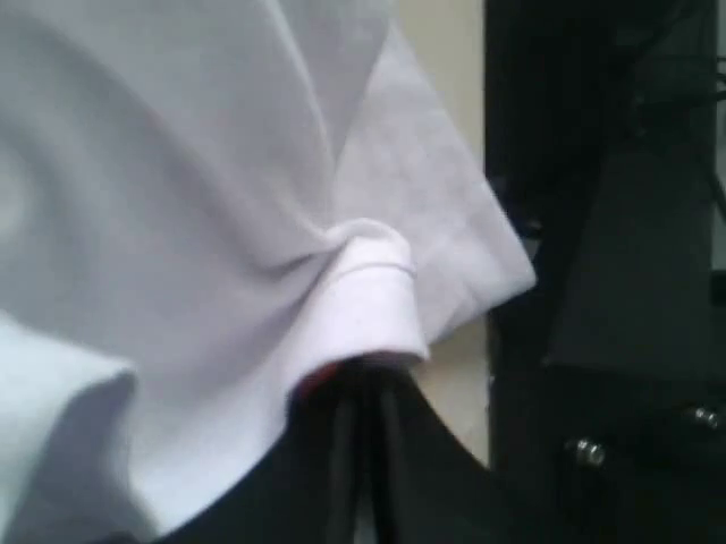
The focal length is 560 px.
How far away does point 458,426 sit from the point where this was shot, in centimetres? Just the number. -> 20.1
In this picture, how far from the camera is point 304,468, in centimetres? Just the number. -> 7.4
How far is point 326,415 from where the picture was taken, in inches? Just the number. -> 3.5
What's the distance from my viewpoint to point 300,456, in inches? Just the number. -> 3.1
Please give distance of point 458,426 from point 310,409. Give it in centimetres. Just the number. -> 12.4
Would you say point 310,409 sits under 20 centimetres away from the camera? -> yes
